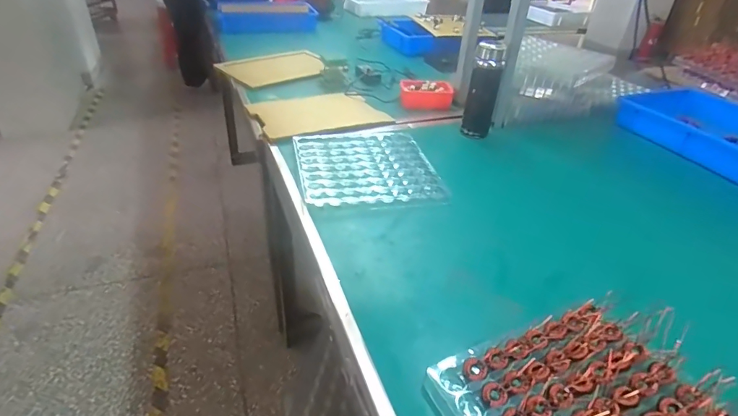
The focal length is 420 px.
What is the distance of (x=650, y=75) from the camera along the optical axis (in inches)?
58.00

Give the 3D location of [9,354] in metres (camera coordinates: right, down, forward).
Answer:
(-1.085, 0.441, 1.263)

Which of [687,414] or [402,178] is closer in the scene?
[687,414]

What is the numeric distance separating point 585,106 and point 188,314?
143.3 cm

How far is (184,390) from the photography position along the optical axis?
1216 millimetres

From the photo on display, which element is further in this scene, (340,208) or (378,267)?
(340,208)

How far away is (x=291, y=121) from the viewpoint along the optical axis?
113.3 cm

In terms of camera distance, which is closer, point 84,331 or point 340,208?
point 340,208

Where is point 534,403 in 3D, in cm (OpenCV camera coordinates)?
(18.2, 21.4, 46.5)

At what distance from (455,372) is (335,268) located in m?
0.236

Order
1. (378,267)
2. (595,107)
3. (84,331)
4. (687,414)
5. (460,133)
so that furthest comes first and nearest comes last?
(84,331) > (595,107) > (460,133) > (378,267) > (687,414)

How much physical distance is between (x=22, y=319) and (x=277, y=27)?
58.00 inches

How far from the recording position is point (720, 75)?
1298 mm

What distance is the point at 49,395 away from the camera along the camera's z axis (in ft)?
3.849

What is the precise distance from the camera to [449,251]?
0.696 m

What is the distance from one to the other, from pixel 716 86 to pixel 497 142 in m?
0.799

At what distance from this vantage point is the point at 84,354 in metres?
1.287

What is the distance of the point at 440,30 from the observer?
1.680m

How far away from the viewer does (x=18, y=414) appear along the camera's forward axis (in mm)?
1125

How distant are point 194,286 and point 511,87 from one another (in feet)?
4.153

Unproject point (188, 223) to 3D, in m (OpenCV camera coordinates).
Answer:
(-0.792, 0.069, 1.836)

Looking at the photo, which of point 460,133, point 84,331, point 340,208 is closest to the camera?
point 340,208

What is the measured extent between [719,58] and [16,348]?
2.358m
